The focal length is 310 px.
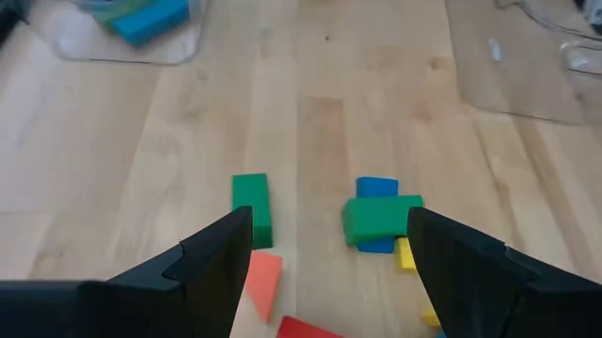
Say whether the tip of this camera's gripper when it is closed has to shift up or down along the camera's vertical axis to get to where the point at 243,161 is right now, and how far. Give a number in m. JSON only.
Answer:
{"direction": "up", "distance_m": 0.028}

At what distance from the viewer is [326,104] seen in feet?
1.024

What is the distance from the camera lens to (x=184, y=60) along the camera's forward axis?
32.0 centimetres

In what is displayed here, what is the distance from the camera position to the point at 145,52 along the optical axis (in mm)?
319

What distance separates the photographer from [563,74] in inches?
14.79

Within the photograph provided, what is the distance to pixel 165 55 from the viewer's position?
320mm

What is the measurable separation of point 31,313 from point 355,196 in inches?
9.56

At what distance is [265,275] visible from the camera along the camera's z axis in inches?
7.83

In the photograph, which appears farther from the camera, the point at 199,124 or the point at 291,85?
the point at 291,85

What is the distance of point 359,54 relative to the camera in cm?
35.3

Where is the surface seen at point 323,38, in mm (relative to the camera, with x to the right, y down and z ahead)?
(23, -159, 361)

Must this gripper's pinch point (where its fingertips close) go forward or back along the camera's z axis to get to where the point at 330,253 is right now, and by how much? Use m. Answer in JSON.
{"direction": "forward", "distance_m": 0.130}

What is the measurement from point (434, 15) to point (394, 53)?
107 mm

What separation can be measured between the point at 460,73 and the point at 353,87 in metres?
0.137

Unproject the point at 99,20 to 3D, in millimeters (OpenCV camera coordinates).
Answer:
(-211, -157, 311)

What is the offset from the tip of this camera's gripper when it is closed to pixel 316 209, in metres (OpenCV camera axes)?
(0.001, 0.013, 0.147)

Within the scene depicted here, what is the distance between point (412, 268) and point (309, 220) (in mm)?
86

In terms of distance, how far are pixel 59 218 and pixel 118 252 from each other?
0.055m

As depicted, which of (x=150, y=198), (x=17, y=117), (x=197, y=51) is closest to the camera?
(x=150, y=198)

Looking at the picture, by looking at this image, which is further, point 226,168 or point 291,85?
point 291,85

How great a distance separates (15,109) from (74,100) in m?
0.047

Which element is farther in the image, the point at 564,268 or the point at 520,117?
the point at 520,117

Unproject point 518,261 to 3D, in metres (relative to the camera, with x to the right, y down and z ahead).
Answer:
(0.046, 0.019, 0.065)

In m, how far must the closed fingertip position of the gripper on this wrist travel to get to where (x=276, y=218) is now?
0.144

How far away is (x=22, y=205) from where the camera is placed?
23.2cm

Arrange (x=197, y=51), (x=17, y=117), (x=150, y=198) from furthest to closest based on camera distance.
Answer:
(x=197, y=51)
(x=17, y=117)
(x=150, y=198)

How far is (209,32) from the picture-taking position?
0.344 meters
